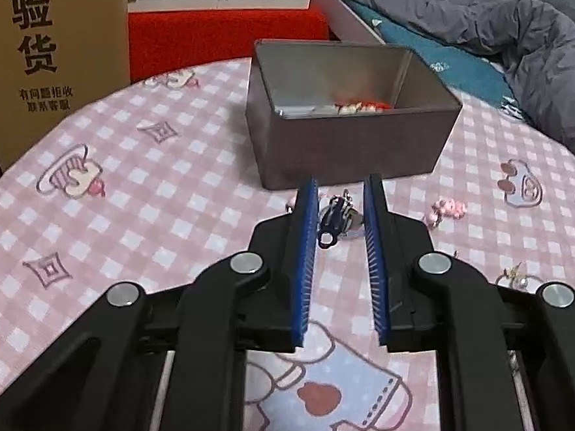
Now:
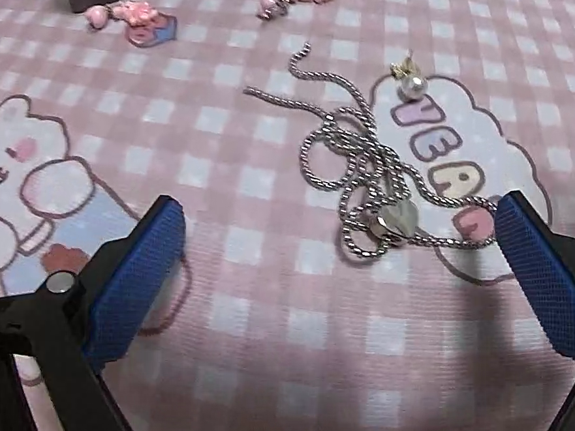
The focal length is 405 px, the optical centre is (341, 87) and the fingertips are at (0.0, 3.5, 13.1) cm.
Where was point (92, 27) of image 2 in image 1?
[289, 209]
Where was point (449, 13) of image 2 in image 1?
[532, 229]
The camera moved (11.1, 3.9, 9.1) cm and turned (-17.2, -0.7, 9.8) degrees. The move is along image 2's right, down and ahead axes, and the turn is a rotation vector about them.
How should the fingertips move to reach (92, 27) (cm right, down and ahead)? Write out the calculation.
In image 1: (289, 209)
Lens distortion: too large to triangulate
Depth by eye: about 18.6 cm
Right of the camera: about -13.4 cm
Down from the camera: about -3.2 cm
From the fingertips = (right, down, depth) - fingertips = (-13.4, -3.2, 18.6) - (0.0, 3.5, 13.1) = (-13.4, -6.7, 5.5) cm
Between the fingers? no
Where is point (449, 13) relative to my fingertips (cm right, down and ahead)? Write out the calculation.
In image 1: (532, 229)
Lens distortion: too large to triangulate
Depth by eye: about 21.3 cm
Right of the camera: about 5.9 cm
Down from the camera: about -4.0 cm
From the fingertips = (right, down, depth) - fingertips = (5.9, -4.0, 21.3) - (0.0, 3.5, 13.1) = (5.9, -7.5, 8.2) cm
Between the fingers? no
